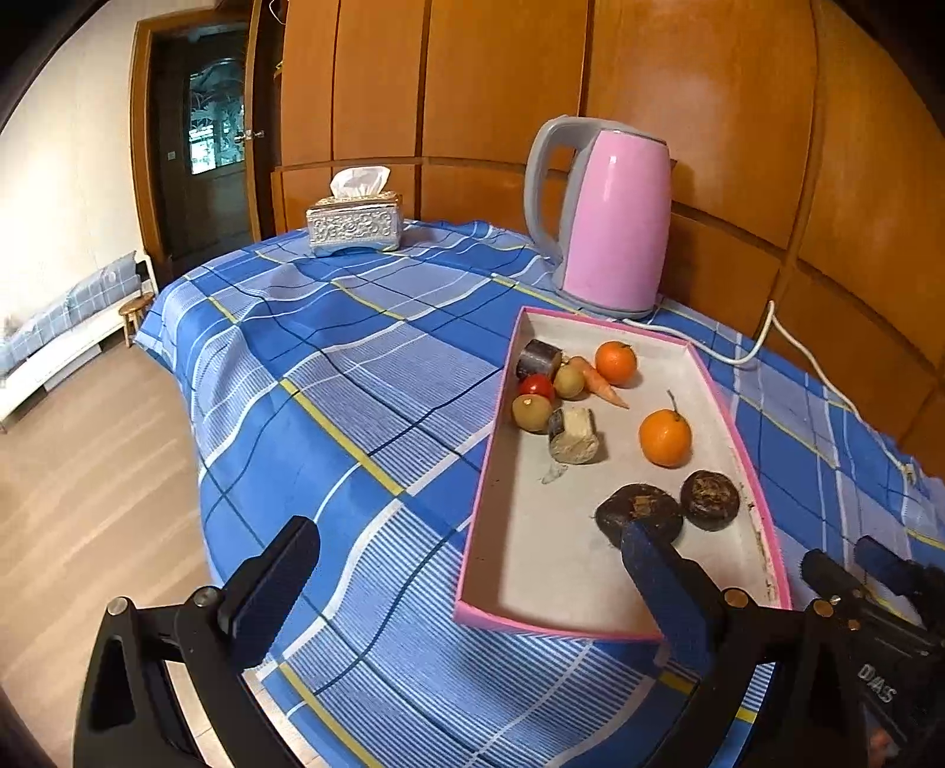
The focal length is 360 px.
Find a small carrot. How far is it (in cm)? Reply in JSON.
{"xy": [595, 382], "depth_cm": 28.8}
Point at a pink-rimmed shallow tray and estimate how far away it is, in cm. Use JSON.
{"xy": [539, 566], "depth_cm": 17.9}
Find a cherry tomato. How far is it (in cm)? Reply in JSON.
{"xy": [533, 385], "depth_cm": 26.5}
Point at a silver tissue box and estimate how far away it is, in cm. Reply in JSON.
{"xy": [339, 222], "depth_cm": 54.6}
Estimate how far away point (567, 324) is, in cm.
35.4
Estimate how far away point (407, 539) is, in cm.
19.2
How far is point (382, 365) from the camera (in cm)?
31.7
